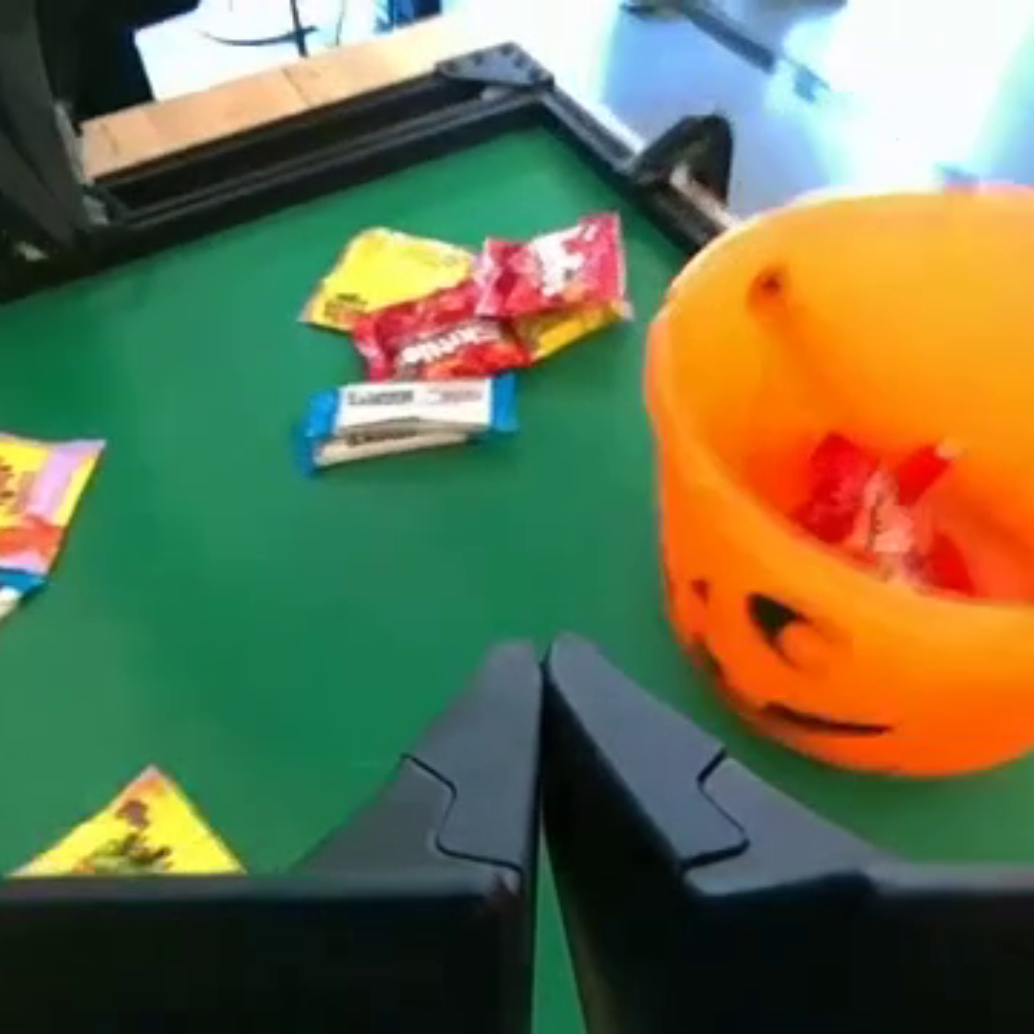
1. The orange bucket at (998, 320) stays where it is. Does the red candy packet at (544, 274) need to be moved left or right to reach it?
Right.
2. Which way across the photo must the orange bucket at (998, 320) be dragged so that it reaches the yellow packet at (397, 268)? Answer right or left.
Left.
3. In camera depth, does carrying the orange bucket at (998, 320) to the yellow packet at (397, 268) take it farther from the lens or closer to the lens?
Farther.
